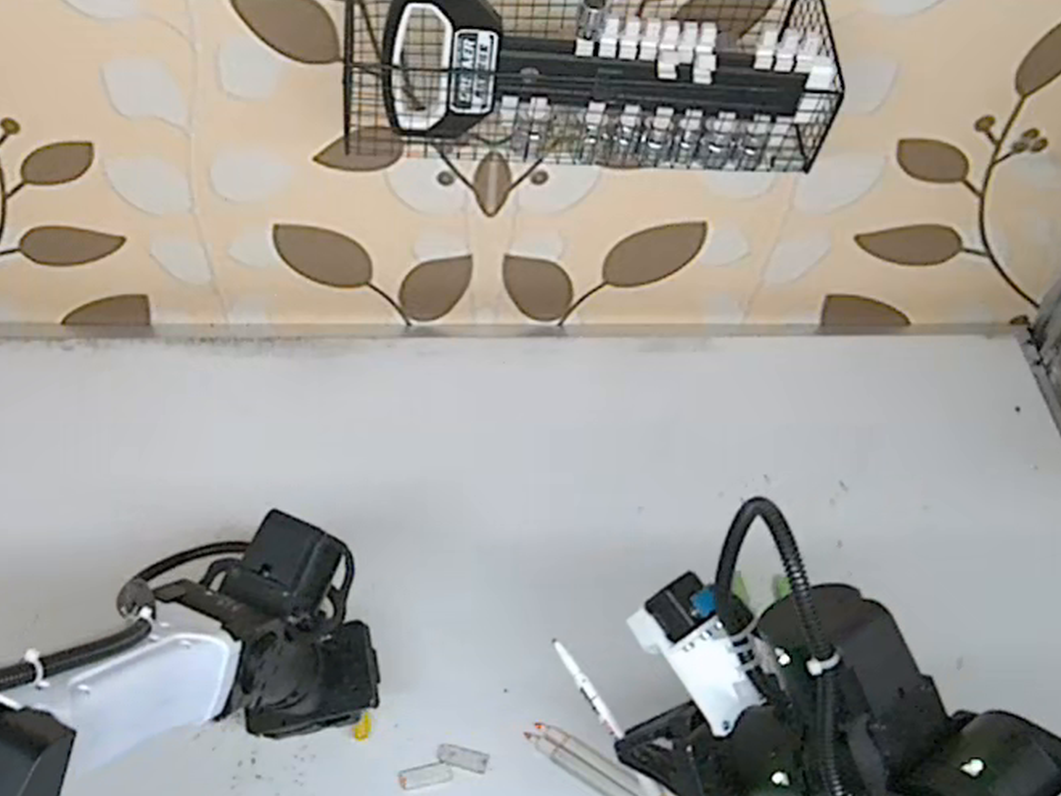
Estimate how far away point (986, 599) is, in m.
1.020
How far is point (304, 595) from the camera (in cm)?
77.4
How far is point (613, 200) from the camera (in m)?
1.151
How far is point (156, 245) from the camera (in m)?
1.202
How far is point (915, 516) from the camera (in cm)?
108.8
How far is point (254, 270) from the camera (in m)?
1.229
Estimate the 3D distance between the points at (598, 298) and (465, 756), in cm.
53.7
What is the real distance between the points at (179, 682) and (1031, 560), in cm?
79.4
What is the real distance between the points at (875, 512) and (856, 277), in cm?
26.8
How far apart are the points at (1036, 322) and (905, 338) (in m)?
0.143
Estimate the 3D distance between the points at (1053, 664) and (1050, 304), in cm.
43.4
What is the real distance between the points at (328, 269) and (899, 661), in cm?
75.9
